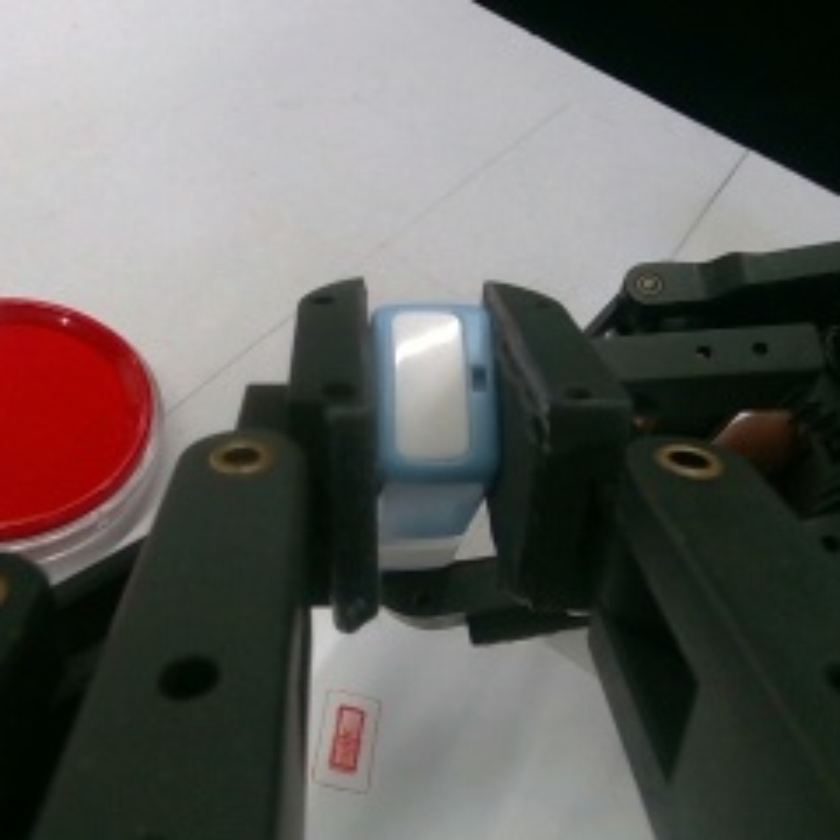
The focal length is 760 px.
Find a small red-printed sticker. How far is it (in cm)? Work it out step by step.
Location: (351, 712)
Edge pixels: (339, 789), (354, 696)
Size in pixels = √((354 − 339)² + (789 − 696)²) = 94 px
Real size ≈ 2.0 cm
Distance from the camera = focal length × real size / size in pixels = 760 × 2.0 / 94 = 16.2 cm
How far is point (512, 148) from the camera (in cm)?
36.8
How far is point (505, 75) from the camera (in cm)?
41.2
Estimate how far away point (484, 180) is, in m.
0.344
